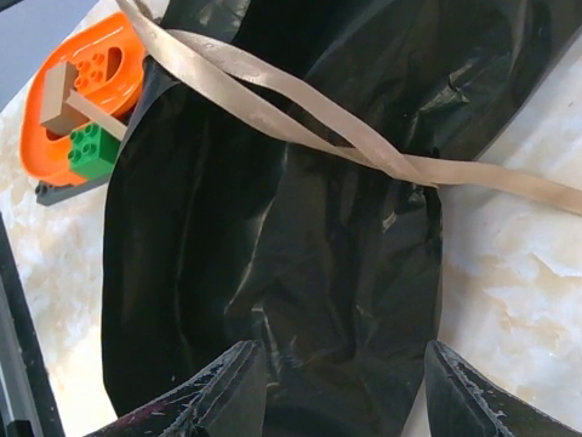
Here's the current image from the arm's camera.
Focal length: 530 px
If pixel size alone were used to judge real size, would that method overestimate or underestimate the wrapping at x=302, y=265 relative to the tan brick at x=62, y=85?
overestimate
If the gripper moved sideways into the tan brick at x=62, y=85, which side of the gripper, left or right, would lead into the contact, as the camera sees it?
left
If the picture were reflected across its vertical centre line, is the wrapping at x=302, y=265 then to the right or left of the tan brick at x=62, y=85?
left
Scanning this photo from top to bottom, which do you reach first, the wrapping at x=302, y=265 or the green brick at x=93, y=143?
the green brick
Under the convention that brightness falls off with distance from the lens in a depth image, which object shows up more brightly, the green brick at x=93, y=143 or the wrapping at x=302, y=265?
the wrapping
